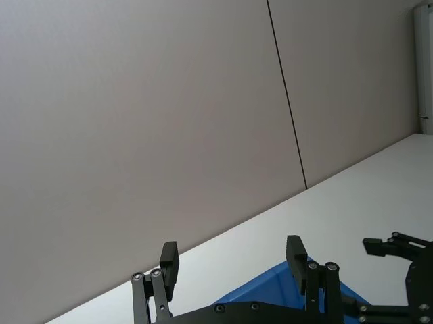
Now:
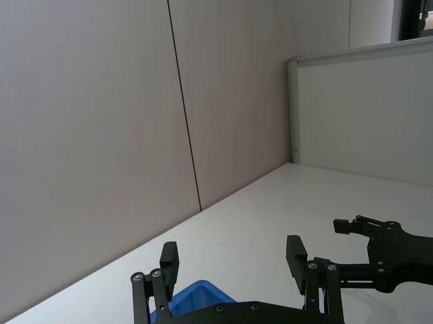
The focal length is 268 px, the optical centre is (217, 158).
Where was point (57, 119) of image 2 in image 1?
[172, 109]
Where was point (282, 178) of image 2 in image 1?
[406, 153]
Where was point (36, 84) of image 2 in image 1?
[154, 82]
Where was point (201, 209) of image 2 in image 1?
[306, 187]
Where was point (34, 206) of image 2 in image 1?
[160, 182]
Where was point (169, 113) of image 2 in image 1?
[268, 92]
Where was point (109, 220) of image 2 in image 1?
[218, 195]
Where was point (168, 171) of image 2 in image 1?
[270, 149]
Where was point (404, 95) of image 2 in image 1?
out of view
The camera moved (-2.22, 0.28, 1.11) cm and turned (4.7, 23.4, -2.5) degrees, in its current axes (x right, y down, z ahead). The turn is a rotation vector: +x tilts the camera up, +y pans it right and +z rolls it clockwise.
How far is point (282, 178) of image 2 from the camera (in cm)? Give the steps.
Same point in image 1: (406, 153)
Lens distortion: small
Corrected for the turn = (406, 153) rotated by (-4.7, -23.4, 2.5) degrees = (273, 179)
Parallax in x = 273 − 282 = -9 px, too small to triangulate
Estimated depth ≈ 84.3 cm
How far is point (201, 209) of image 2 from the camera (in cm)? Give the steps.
Same point in image 1: (306, 187)
Lens distortion: small
Corrected for the turn = (306, 187) rotated by (-4.7, -23.4, 2.5) degrees = (192, 209)
Parallax in x = 192 − 201 = -9 px, too small to triangulate
Estimated depth ≈ 70.7 cm
